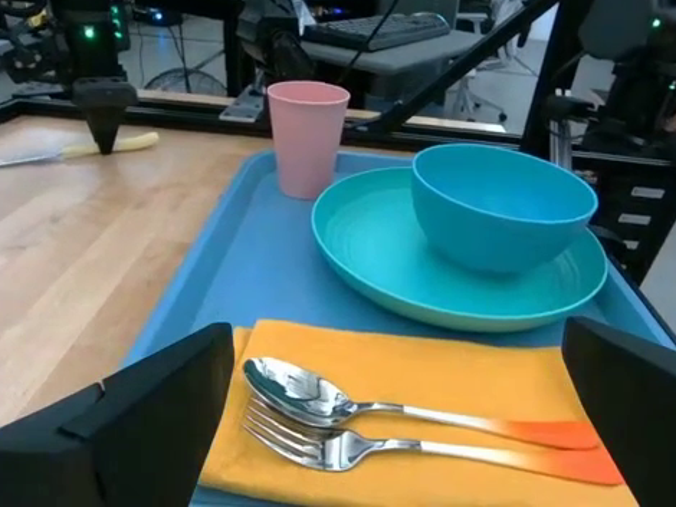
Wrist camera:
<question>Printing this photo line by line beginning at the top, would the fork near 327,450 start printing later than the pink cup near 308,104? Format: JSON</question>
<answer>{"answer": "yes"}</answer>
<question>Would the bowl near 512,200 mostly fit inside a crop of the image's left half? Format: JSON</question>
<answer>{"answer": "no"}</answer>
